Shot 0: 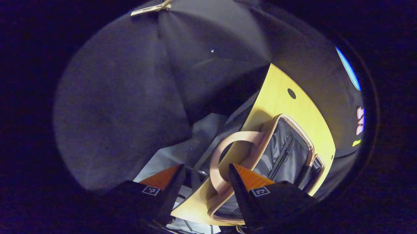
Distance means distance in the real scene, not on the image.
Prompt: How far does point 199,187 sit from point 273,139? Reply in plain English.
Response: About 19.9 cm.

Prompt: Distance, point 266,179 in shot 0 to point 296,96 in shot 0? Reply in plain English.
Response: I'd say 45.5 cm.

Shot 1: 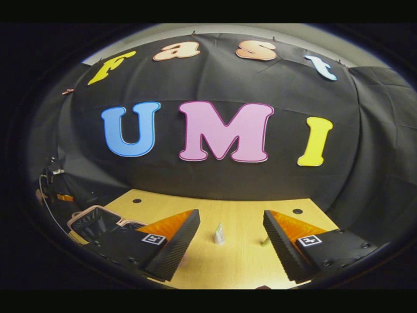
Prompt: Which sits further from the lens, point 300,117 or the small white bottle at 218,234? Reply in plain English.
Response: It's point 300,117.

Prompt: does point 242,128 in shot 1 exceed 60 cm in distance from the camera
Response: No.

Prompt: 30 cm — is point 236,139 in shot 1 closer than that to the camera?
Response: No.

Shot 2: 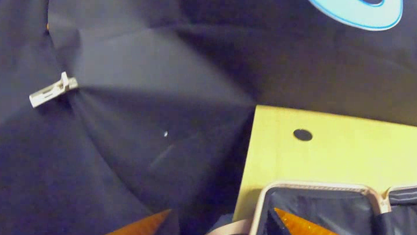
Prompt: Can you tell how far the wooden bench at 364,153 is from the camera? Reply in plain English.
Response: I'd say 33.7 cm.

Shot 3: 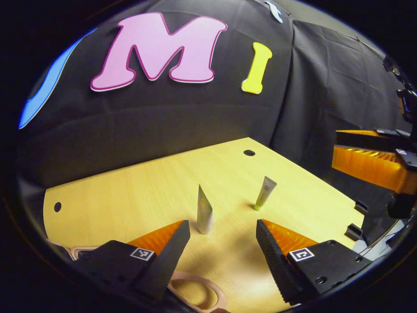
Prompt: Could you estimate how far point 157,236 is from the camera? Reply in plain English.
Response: 10.1 cm.

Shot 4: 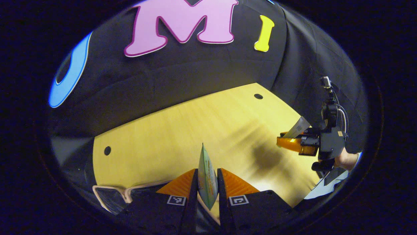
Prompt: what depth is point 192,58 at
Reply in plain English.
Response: Point 192,58 sits about 32.3 cm away.

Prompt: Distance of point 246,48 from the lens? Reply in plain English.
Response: Around 38.5 cm.

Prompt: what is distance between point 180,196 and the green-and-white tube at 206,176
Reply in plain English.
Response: Somewhere around 3.7 cm.

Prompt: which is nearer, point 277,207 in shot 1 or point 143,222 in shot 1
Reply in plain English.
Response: Point 143,222 in shot 1 is closer to the camera.

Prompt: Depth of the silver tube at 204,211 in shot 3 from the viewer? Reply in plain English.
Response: Roughly 22.2 cm from the viewpoint.

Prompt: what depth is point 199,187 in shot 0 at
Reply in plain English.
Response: That's 17.9 cm.

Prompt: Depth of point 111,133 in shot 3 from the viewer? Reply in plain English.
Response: The camera is 34.9 cm from point 111,133 in shot 3.

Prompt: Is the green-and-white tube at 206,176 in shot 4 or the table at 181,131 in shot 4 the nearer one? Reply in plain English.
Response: It's the green-and-white tube.

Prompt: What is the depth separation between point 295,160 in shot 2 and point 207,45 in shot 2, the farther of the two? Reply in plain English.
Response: Depth difference is 5.9 cm.

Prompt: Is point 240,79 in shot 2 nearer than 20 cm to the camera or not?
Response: No.

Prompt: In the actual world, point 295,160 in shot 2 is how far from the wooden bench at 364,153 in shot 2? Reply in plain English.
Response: roughly 20.6 cm

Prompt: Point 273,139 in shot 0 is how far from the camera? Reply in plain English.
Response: Its depth is about 19.9 cm.

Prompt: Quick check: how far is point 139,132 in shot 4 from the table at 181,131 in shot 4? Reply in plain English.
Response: Looks like 19.0 cm.

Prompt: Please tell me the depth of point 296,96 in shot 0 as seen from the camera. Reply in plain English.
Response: Point 296,96 in shot 0 sits about 34.1 cm away.

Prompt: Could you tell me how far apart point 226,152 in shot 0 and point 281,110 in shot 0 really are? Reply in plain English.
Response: The distance is about 24.0 cm.

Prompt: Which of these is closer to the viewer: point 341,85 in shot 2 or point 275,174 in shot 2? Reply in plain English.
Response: Looks like point 275,174 in shot 2.

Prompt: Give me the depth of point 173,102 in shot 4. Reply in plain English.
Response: Looks like 47.4 cm.

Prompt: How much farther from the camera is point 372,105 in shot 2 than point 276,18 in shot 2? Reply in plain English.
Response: 6.9 cm farther.

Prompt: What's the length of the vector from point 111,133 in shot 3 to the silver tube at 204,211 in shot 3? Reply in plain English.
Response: roughly 36.7 cm

